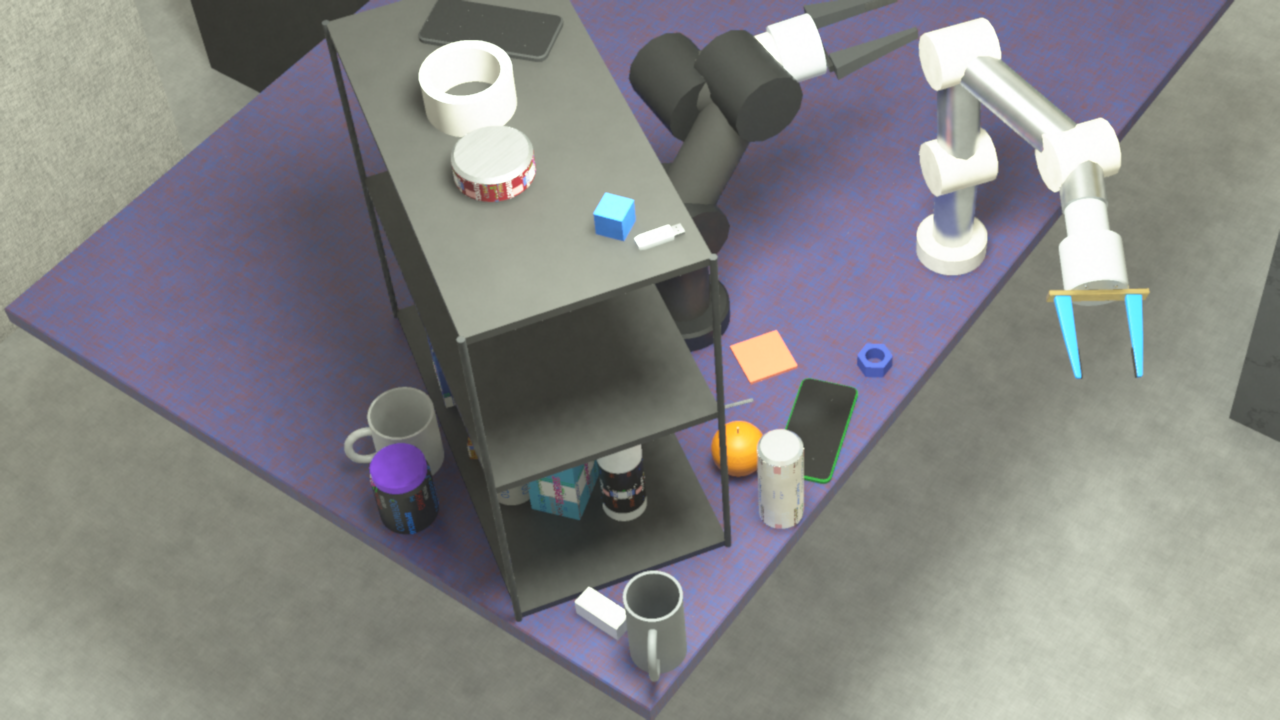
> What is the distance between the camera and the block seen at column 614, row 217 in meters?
1.96
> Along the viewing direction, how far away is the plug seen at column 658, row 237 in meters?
1.97
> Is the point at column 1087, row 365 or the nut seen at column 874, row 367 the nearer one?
nut seen at column 874, row 367
